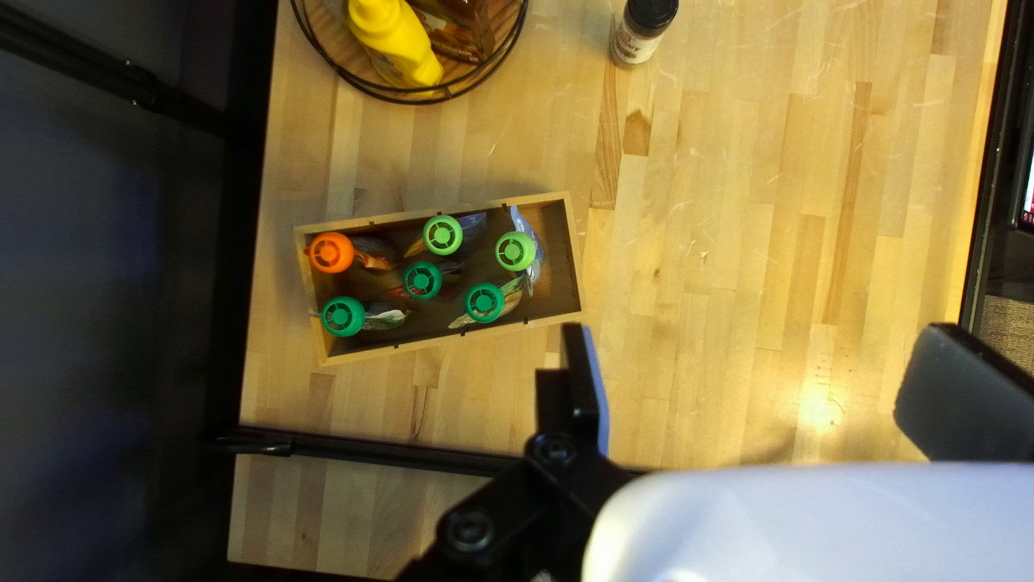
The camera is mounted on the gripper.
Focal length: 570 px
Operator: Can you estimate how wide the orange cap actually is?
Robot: Around 3.4 cm, I'd say.
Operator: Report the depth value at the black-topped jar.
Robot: 51.0 cm.
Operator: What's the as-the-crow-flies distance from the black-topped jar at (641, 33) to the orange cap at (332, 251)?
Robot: I'd say 33.5 cm.
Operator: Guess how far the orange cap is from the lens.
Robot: Approximately 44.8 cm.
